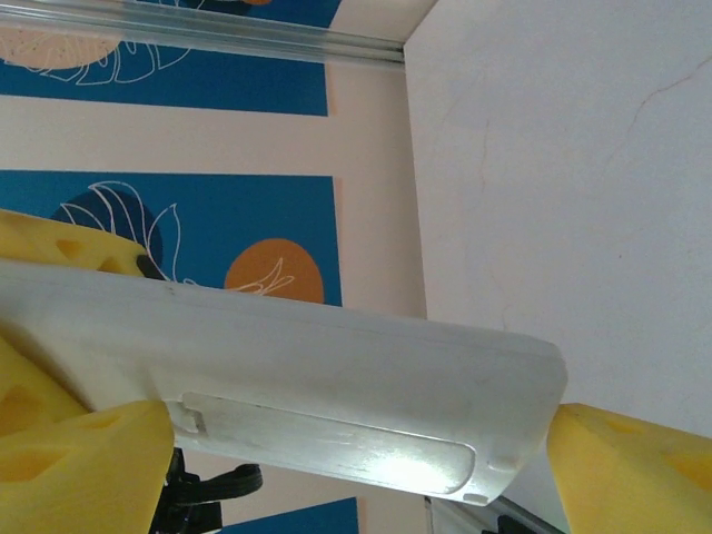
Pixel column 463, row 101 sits 60.1 cm from the camera.
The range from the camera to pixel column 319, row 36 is 74.9 cm.
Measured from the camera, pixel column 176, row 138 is 67.8 cm away.
